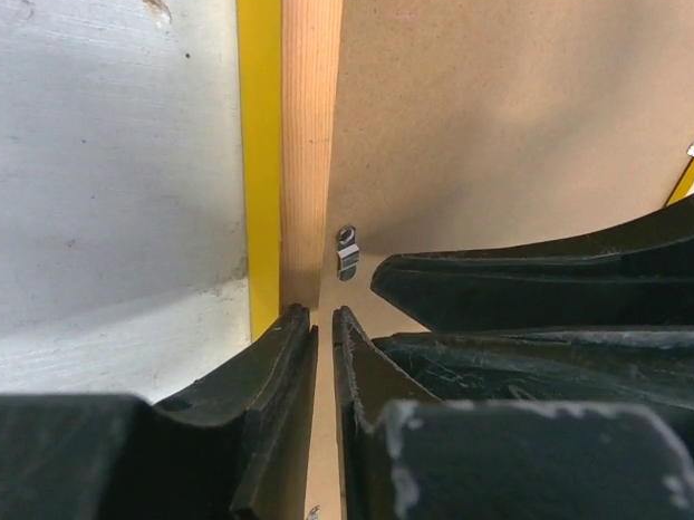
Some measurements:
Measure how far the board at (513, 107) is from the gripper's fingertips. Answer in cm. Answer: 10.3
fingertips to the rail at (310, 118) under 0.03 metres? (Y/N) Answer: N.
